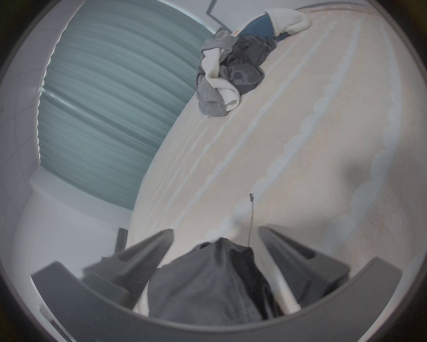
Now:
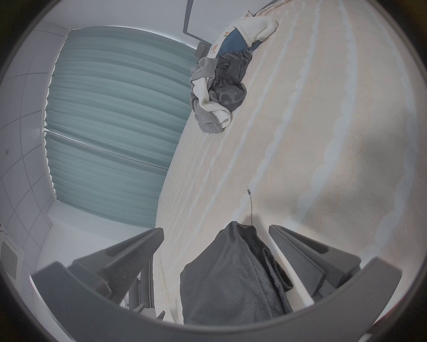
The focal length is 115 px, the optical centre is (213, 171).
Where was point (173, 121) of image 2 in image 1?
[173, 102]
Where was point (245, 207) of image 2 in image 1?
[243, 217]
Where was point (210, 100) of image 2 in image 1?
[219, 76]
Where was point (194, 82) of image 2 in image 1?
[205, 52]
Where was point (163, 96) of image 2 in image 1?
[168, 74]
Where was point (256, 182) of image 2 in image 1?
[266, 185]
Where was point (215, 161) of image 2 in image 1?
[210, 148]
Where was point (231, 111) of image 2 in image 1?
[241, 94]
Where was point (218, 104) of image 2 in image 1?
[227, 82]
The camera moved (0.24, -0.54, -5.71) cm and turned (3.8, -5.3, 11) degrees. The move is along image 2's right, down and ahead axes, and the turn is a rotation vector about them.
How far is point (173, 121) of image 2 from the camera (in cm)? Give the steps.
Same point in image 1: (173, 102)
Lens distortion: too large to triangulate
Depth ≈ 141.9 cm
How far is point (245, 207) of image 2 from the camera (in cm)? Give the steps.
Same point in image 1: (243, 217)
Lens distortion: small
Without the rotation = (243, 217) rotated by (-3.8, 5.3, -11) degrees = (265, 220)
Disparity in x = 265 − 245 = 20 px
Pixels from centre = 265 − 213 = 52 px
Depth = (focal length × move right − pixels from centre × move ahead) / disparity = (115 × 0.24 − 52 × (-5.71)) / 20 = (27.6 − (-296.92)) / 20 = 324.52 / 20 = 16.2 cm
